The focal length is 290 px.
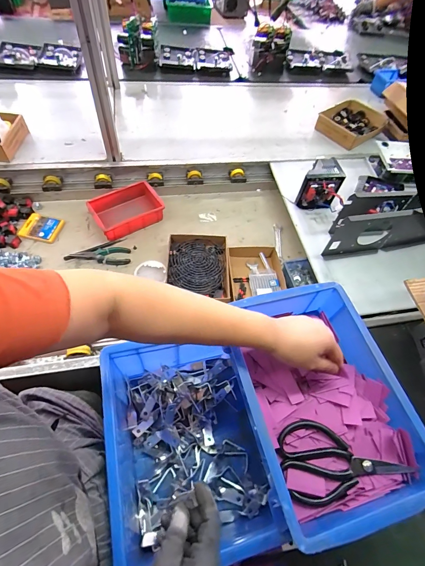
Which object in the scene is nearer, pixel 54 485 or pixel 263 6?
pixel 54 485

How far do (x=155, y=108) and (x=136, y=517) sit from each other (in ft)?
4.133

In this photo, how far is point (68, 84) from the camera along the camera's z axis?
1125 mm

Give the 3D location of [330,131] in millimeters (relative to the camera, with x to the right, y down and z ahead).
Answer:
(448, -574, 1108)

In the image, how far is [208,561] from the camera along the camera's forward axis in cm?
29.2

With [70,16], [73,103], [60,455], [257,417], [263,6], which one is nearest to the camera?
[60,455]

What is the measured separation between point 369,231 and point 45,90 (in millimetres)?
1259

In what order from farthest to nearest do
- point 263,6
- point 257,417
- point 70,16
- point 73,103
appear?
point 263,6 → point 70,16 → point 73,103 → point 257,417

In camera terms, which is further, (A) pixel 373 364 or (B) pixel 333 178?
(B) pixel 333 178

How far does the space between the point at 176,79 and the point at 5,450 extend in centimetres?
142.7

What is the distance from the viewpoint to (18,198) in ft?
2.865

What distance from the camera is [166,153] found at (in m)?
0.961

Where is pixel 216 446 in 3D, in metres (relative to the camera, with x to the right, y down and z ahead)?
(0.008, 0.292, 0.521)

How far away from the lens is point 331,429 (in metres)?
0.394

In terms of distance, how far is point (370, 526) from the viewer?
31.4cm

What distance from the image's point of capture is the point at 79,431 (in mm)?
433

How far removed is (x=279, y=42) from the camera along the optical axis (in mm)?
1260

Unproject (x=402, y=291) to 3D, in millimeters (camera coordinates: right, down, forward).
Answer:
(486, 22, 750)

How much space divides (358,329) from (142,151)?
863mm

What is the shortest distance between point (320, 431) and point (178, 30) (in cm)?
185.2

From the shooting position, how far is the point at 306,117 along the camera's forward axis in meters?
1.181

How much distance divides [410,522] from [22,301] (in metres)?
0.703

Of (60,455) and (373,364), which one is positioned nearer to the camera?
(60,455)
